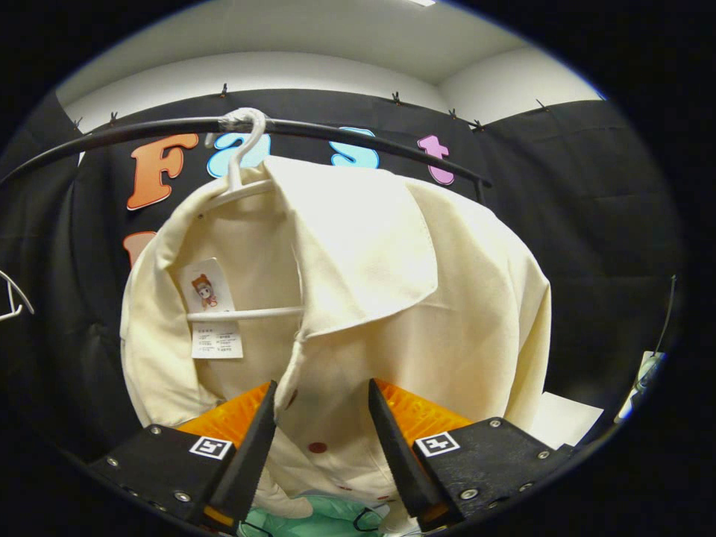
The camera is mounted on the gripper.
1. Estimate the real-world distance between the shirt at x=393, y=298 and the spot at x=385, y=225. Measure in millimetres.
around 44 millimetres
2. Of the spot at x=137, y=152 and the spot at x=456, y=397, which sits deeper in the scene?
the spot at x=137, y=152
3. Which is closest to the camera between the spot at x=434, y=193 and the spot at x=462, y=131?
the spot at x=434, y=193
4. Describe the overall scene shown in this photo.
A cream-colored garment with a large collar hangs on a white hanger from a dark rail, with two black and orange gripper fingers in front of it. Behind it, black cloth covers the walls and carries colorful cut-out letters. A pale ceiling is visible above, and the view is curved as if through a fisheye lens.
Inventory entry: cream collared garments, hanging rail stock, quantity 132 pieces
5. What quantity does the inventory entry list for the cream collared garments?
132 pieces
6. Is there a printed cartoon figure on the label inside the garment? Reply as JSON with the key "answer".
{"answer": "yes"}
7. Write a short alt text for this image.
Gripper facing a cream garment on a rail
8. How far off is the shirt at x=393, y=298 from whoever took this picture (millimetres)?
around 110 millimetres
